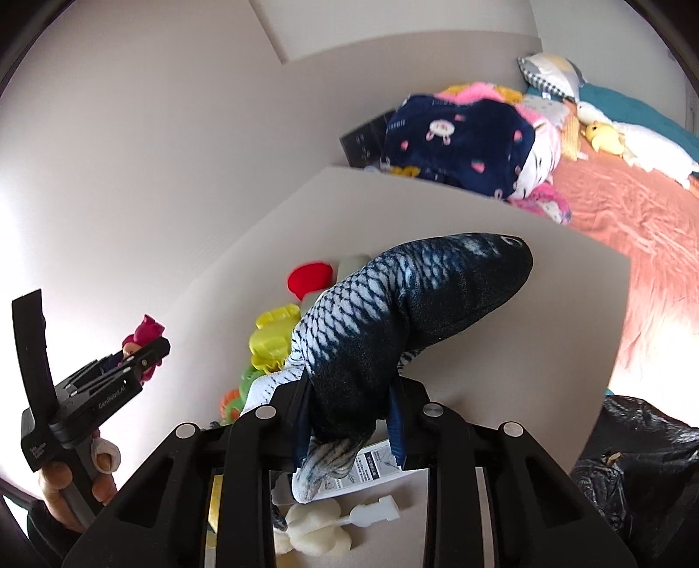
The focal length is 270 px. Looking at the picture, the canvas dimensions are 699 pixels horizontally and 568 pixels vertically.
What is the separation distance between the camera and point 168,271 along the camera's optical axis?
1.103ft

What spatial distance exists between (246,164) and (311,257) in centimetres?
19.6

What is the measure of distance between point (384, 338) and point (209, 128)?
0.377m

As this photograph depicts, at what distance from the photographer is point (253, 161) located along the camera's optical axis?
35.7cm

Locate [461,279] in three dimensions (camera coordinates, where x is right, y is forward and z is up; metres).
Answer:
(0.041, 0.094, 0.005)

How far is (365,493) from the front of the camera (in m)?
0.145

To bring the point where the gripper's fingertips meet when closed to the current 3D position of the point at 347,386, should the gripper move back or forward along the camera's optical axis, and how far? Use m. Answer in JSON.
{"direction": "back", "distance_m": 0.041}

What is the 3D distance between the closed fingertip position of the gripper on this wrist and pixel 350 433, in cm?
4.5

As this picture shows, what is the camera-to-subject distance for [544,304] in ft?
0.587

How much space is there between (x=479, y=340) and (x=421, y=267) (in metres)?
0.122

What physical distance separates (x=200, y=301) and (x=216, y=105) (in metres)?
0.285

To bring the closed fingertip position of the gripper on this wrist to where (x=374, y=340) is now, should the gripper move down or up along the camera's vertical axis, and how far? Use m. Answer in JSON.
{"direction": "up", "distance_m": 0.021}

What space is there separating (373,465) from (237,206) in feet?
1.270

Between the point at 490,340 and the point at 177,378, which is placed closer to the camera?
the point at 490,340

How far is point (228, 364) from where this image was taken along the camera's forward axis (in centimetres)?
25.2

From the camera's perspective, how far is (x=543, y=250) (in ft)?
0.677

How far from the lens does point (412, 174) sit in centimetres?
44.2

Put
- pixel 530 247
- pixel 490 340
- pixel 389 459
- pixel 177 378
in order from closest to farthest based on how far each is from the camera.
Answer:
pixel 389 459
pixel 490 340
pixel 530 247
pixel 177 378

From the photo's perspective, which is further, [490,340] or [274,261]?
[274,261]

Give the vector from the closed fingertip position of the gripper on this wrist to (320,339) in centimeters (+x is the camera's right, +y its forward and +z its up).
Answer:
(-1.2, -3.4, 2.0)

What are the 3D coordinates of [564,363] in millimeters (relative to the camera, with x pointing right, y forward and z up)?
(158, 147, -51)

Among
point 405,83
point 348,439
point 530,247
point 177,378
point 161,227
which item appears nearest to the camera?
point 348,439

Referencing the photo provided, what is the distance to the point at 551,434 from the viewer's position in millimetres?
123

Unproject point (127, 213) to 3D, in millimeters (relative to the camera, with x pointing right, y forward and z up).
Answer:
(-304, 257, 109)

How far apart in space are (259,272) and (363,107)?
0.384 meters

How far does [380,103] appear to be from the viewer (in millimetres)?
454
